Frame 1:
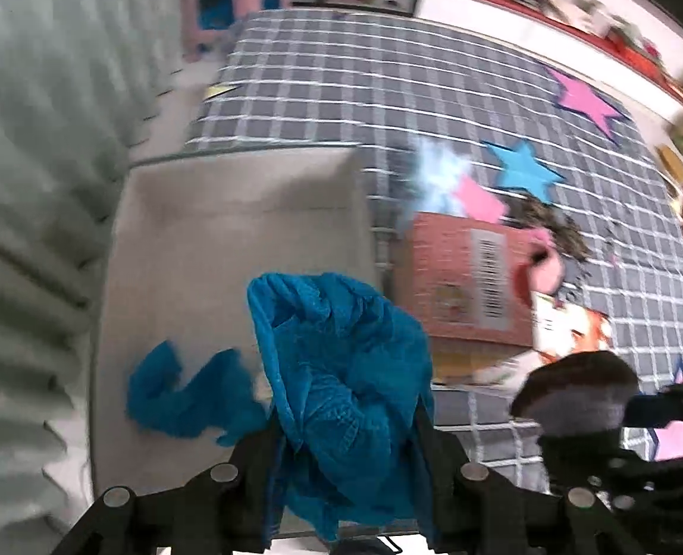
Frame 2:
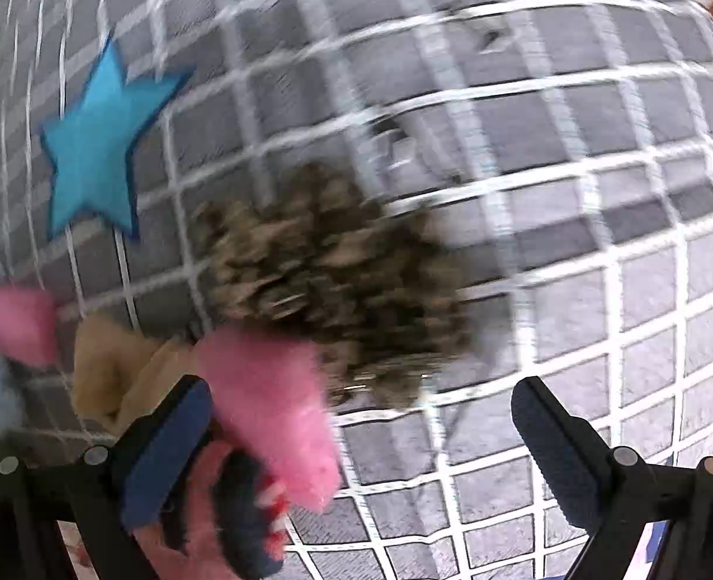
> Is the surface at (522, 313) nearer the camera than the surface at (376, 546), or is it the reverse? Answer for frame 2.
That's the surface at (522, 313).
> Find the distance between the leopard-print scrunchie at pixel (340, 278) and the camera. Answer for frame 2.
Somewhere near 13.5 cm.
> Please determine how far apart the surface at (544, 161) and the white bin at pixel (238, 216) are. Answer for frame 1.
roughly 42.5 cm
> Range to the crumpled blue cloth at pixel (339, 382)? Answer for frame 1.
9.8 cm, roughly.
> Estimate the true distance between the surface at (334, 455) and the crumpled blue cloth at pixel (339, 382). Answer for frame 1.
2.0 cm or so.
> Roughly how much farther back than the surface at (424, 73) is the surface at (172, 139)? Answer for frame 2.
Approximately 2.0 cm.
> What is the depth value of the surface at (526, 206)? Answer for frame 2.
Somewhere near 12.8 cm.
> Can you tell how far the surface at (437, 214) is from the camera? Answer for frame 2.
The camera is 13.4 cm from the surface at (437, 214).
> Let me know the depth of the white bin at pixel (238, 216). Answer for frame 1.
I'd say 36.4 cm.
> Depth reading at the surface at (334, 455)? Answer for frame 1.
8.9 cm, roughly.
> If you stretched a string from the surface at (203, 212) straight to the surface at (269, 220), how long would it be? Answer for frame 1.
7.1 cm
